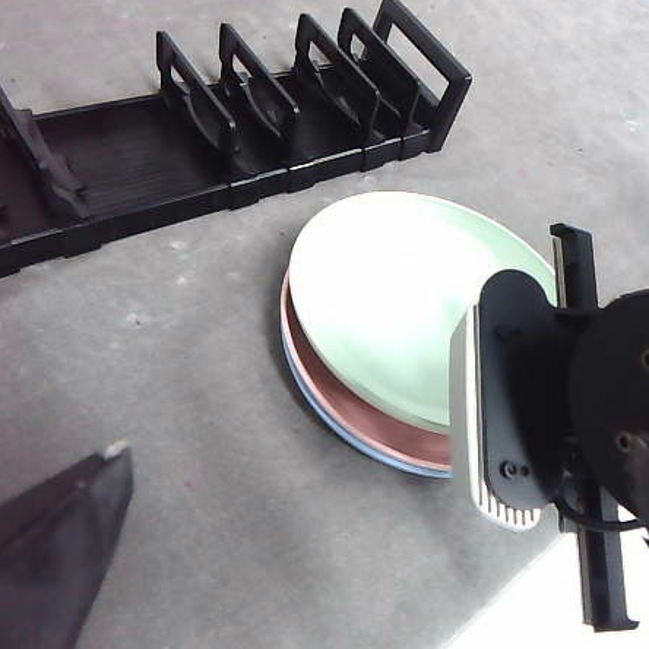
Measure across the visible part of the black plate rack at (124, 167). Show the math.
True span ≈ 13.3 cm
Edges: (159, 31), (212, 212)
Span in pixels = √((212 − 159)² + (212 − 31)²) = 189 px
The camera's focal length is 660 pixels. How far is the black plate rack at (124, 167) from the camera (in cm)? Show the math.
Depth = focal length × true span / span in pixels = 660 × 13.3 / 189 = 46.4 cm
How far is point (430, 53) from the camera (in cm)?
56.5
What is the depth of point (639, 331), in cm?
17.6
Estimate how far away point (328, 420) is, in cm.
39.3
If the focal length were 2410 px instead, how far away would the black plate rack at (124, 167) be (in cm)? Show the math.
Depth = focal length × true span / span in pixels = 2410 × 13.3 / 189 = 169.6 cm
